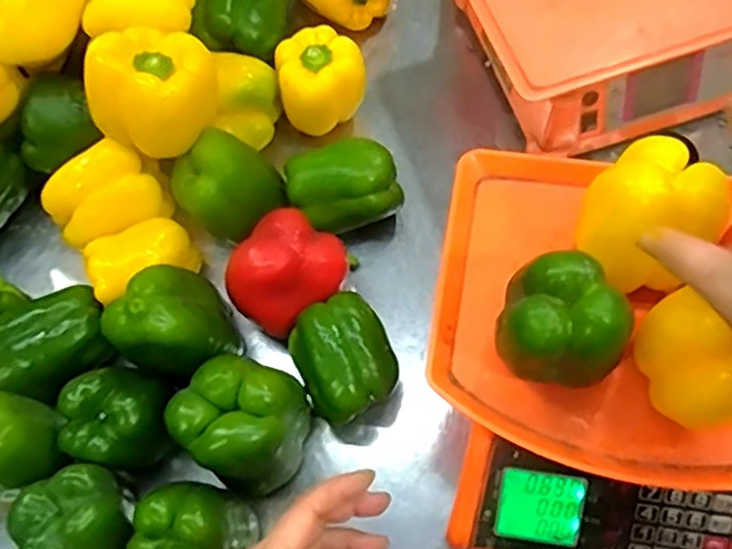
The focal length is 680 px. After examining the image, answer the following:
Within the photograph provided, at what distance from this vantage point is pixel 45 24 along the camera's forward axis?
1.927ft

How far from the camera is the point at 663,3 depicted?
1.830 feet

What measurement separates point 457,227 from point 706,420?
0.206 meters

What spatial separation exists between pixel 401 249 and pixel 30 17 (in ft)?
1.166

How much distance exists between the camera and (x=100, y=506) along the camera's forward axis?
483 mm

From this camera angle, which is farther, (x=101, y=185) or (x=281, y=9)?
(x=281, y=9)

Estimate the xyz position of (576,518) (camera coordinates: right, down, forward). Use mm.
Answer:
(149, 172, 467)

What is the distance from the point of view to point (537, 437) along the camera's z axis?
422 millimetres

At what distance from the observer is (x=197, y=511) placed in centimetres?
45.8

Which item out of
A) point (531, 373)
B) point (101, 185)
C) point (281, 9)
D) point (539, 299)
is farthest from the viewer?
point (281, 9)

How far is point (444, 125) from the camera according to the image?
2.210 feet

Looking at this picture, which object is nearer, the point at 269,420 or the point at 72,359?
the point at 269,420

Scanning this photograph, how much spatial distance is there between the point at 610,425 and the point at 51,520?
381 millimetres

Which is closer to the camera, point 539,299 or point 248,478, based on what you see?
point 539,299

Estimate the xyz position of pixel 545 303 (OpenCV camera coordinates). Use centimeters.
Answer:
(9.8, 1.6, 36.2)

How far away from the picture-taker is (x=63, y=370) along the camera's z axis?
0.566m

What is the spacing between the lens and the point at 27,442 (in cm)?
50.7

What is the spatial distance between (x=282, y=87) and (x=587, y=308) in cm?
37.6

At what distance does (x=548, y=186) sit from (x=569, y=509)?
23.3 centimetres

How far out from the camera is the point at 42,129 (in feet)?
2.061

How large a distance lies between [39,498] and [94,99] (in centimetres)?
29.3

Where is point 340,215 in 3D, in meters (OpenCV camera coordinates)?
(-0.021, -0.051, 0.594)

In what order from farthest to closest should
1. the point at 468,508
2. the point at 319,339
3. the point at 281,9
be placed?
1. the point at 281,9
2. the point at 319,339
3. the point at 468,508
